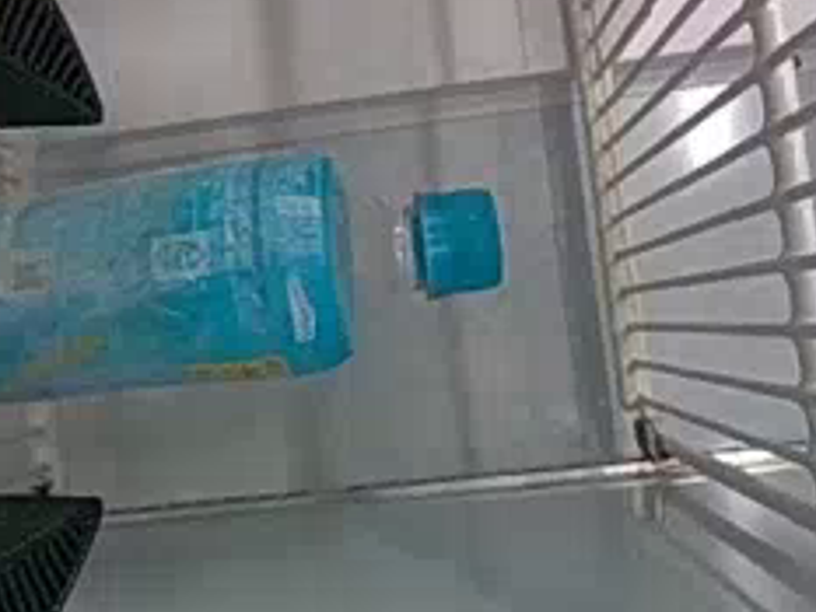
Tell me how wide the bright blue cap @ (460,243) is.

~2.4 cm

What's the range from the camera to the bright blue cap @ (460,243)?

~20.3 cm

